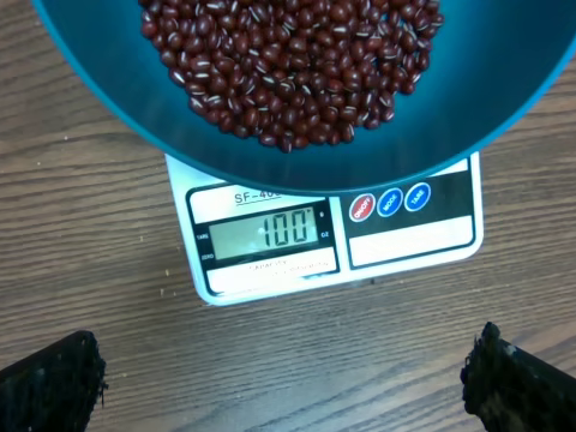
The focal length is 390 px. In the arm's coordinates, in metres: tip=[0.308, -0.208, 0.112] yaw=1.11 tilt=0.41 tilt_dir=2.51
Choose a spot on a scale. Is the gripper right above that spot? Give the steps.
Scale: pixel (274, 245)
Going straight down, the gripper lands at: (276, 273)
Offset right in the picture: about 0.000 m
Offset up in the picture: about 0.014 m
Picture right, in the arm's axes = (cos(yaw), sin(yaw)) = (cos(1.11), sin(1.11)) = (0.445, 0.896)
Picture up, in the arm's axes = (-sin(yaw), cos(yaw)) = (-0.896, 0.445)
Move = offset right * picture right + offset up * picture up = 0.000 * (0.445, 0.896) + 0.014 * (-0.896, 0.445) = (-0.013, 0.006) m
Goal = tip + move = (0.308, -0.208) + (-0.013, 0.006) = (0.295, -0.202) m
Length of the move = sqrt((-0.013)^2 + 0.006^2) = 0.014 m
Lined up (within 0.02 m)? 0.014 < 0.02, so yes
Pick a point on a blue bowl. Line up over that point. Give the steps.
Blue bowl: pixel (505, 42)
Going straight down, the gripper lands at: (276, 273)
Offset right in the picture: about 0.078 m
Offset up in the picture: about 0.093 m
Picture right, in the arm's axes = (cos(yaw), sin(yaw)) = (cos(1.11), sin(1.11)) = (0.445, 0.896)
Picture up, in the arm's axes = (-sin(yaw), cos(yaw)) = (-0.896, 0.445)
Move = offset right * picture right + offset up * picture up = 0.078 * (0.445, 0.896) + 0.093 * (-0.896, 0.445) = (-0.049, 0.111) m
Goal = tip + move = (0.308, -0.208) + (-0.049, 0.111) = (0.259, -0.097) m
Length of the move = sqrt((-0.049)^2 + 0.111^2) = 0.121 m
Already lined up (within 0.02 m)? 0.121 >= 0.02, so no
